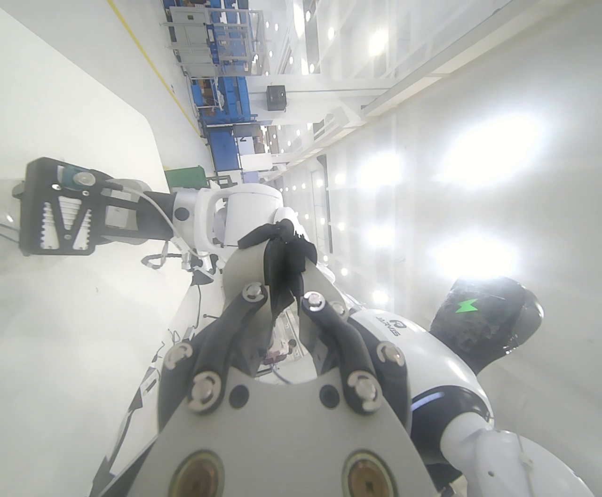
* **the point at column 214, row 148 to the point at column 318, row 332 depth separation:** 516 cm
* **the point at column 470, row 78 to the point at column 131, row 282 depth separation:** 187 cm
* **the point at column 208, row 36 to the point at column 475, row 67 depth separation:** 189 cm
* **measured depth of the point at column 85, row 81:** 35 cm
